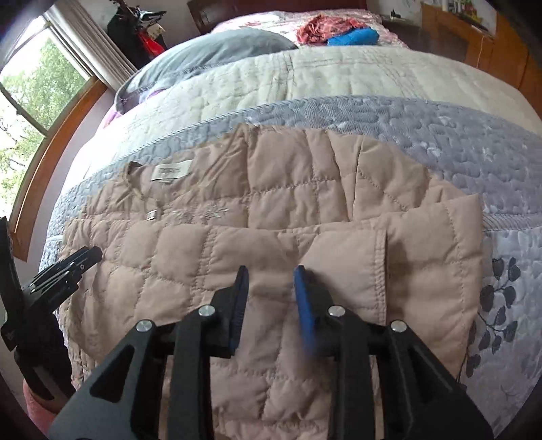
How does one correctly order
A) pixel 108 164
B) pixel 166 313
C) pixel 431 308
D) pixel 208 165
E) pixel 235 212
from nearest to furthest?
pixel 431 308, pixel 166 313, pixel 235 212, pixel 208 165, pixel 108 164

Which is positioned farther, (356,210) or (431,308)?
(356,210)

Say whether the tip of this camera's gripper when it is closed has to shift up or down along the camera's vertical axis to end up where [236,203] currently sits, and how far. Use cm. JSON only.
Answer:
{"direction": "up", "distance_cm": 5.0}

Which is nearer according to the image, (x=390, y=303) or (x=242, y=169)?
(x=390, y=303)

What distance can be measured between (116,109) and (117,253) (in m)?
0.808

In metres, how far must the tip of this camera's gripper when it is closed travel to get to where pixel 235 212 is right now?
0.058

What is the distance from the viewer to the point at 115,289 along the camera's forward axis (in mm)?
139

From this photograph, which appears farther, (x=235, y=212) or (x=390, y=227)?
(x=235, y=212)

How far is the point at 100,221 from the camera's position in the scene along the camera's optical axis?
195 mm

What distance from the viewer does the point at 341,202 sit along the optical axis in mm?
134

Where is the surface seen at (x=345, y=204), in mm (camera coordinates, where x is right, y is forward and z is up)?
(49, 133, 11)

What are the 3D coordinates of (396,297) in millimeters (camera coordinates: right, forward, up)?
(71, 96, -43)

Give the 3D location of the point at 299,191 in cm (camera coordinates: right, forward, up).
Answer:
(2.0, 14.6, 2.2)

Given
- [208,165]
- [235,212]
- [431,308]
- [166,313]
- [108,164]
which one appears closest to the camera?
[431,308]

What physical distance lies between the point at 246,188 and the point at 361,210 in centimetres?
8.7

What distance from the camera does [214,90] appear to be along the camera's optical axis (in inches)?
10.86

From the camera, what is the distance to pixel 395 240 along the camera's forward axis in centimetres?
10.5

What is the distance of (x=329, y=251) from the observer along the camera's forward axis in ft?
0.368

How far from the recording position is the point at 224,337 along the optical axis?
0.066m

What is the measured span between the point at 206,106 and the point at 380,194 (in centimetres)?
26.4

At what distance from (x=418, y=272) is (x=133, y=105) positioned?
99.4 centimetres

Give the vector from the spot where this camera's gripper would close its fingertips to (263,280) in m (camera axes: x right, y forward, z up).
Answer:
(-0.006, -0.010, 0.002)

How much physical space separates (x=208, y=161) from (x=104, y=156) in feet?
1.180

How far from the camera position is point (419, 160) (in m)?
0.142

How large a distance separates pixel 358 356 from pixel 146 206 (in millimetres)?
219

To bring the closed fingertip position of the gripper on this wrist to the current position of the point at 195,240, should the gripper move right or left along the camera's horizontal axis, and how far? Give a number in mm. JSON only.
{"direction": "left", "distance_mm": 54}

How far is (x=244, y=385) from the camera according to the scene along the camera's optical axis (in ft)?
0.299
